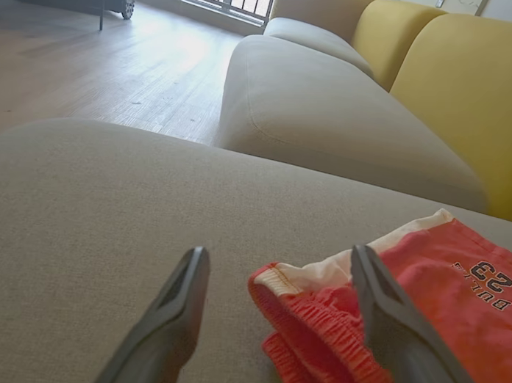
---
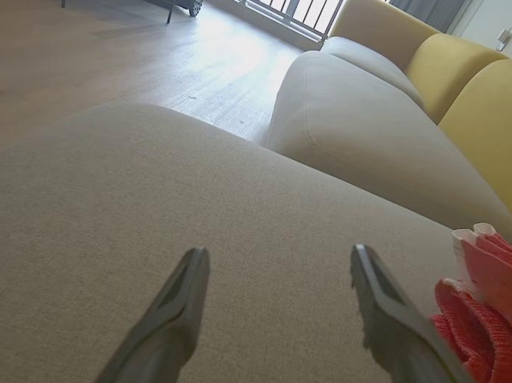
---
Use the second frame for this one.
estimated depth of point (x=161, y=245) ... 26.9 cm
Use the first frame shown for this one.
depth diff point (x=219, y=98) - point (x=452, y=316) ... 141.3 cm
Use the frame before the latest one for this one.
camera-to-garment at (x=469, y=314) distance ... 24.9 cm
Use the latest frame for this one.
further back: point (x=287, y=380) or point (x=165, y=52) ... Point (x=165, y=52)
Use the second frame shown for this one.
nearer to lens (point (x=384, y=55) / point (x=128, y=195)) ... Point (x=128, y=195)
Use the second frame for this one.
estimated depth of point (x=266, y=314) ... 24.7 cm
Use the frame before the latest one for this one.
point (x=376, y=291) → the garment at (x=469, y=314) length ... 21.8 cm
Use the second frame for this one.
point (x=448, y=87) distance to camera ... 157.7 cm
